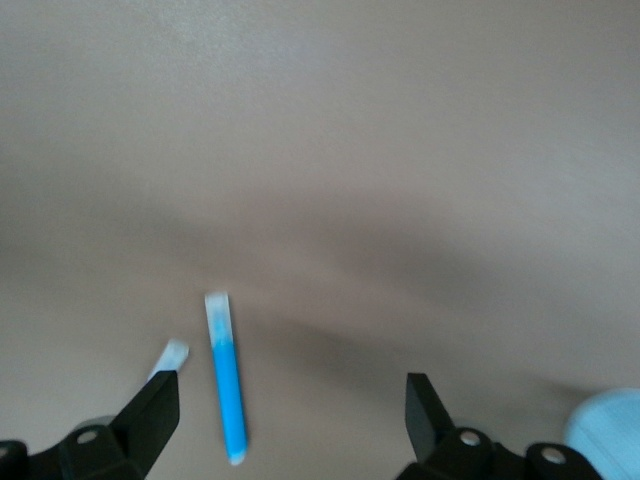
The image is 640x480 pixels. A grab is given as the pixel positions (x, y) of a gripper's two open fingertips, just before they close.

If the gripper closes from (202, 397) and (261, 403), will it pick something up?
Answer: Yes

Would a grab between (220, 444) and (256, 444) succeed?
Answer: No

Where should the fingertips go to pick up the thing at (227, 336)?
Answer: [[205, 384], [254, 383]]

